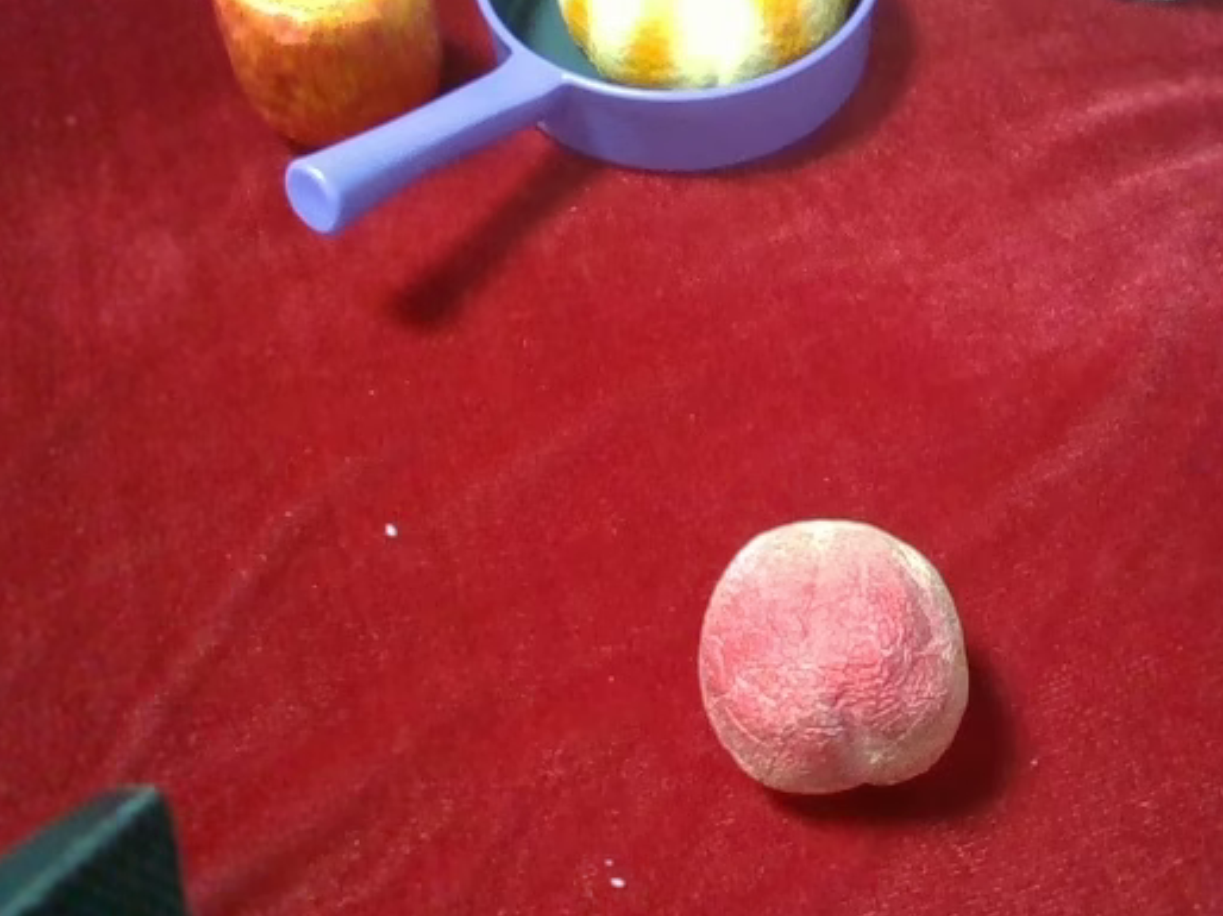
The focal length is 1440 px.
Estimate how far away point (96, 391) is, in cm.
46.2
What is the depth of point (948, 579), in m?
0.420
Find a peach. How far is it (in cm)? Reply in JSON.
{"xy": [833, 667], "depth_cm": 33.4}
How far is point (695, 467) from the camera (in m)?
0.443
